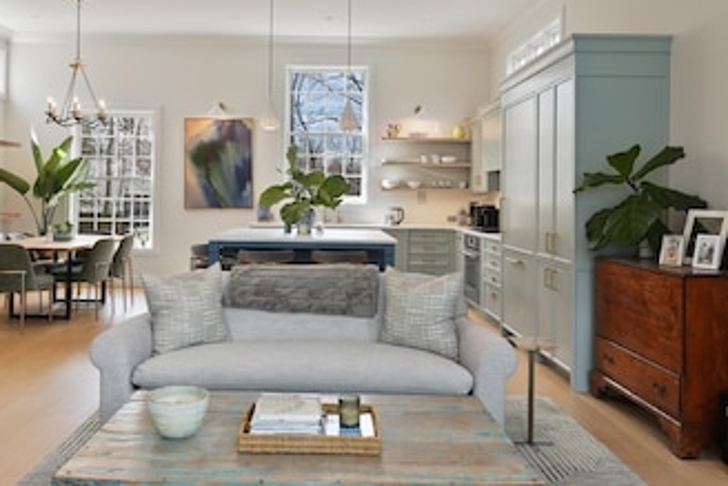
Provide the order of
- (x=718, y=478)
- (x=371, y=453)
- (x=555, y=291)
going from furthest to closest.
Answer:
(x=555, y=291), (x=718, y=478), (x=371, y=453)

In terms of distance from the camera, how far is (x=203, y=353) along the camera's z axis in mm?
3126

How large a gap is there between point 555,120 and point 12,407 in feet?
12.6

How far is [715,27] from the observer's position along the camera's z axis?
370cm

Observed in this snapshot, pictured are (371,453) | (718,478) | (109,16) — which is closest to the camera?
(371,453)

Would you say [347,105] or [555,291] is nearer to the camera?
[555,291]

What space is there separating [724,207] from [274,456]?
2920 millimetres

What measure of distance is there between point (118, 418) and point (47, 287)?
4.10 meters

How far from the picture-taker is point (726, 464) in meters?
3.27

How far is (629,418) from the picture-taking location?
153 inches

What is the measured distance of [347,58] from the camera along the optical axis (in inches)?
326

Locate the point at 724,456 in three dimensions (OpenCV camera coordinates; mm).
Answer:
(1701, 994, 3323)

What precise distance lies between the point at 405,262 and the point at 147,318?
477 cm

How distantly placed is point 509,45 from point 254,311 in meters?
5.31

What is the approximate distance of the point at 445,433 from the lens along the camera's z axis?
230cm

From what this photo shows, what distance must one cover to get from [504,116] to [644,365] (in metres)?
2.71

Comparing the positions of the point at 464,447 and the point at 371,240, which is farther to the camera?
the point at 371,240

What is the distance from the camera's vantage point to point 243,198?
27.1 ft

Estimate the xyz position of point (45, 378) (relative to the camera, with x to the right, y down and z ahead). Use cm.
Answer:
(-210, 88, 428)

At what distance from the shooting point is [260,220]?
7529 mm

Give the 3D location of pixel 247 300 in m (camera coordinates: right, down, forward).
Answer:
(-0.63, 0.30, 3.50)

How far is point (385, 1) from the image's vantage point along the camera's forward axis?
6.65 meters

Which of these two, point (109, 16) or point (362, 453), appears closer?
point (362, 453)
